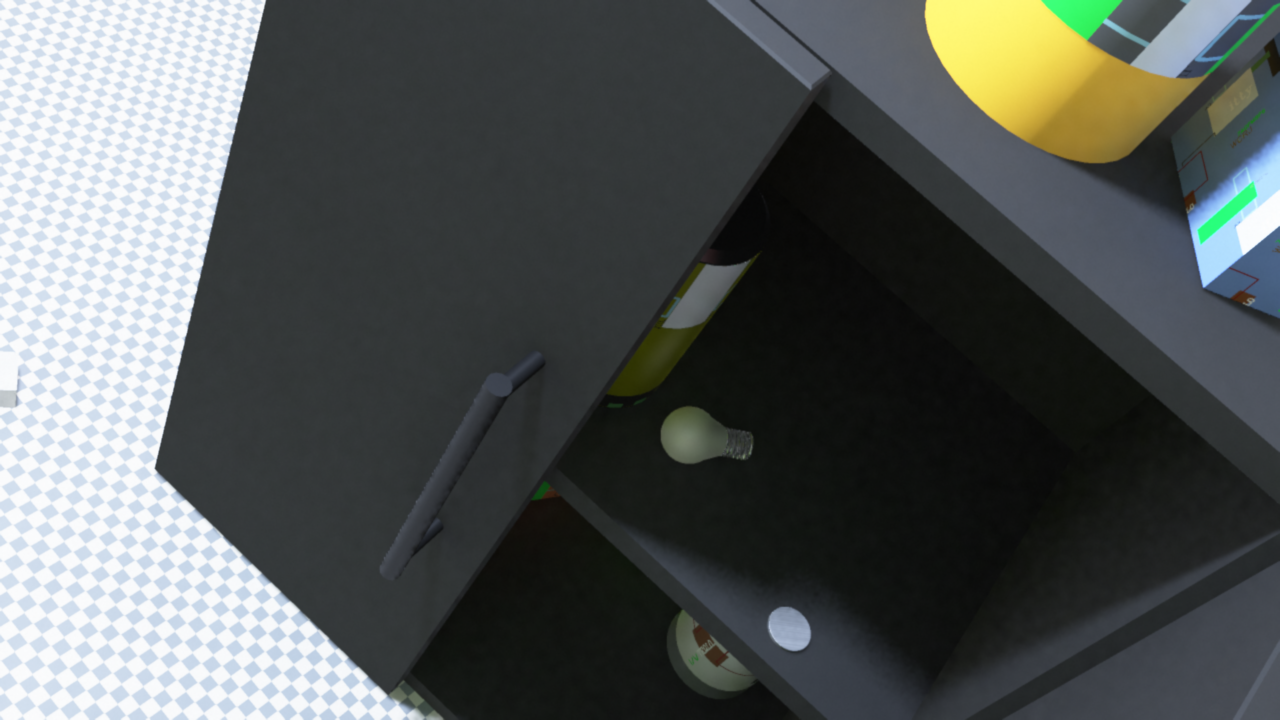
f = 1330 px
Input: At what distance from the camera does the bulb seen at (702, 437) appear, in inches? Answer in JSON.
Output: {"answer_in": 24.0}
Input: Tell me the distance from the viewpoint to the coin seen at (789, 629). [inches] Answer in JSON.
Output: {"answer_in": 23.5}
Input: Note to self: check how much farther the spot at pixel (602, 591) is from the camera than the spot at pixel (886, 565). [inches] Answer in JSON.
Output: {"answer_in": 9.0}
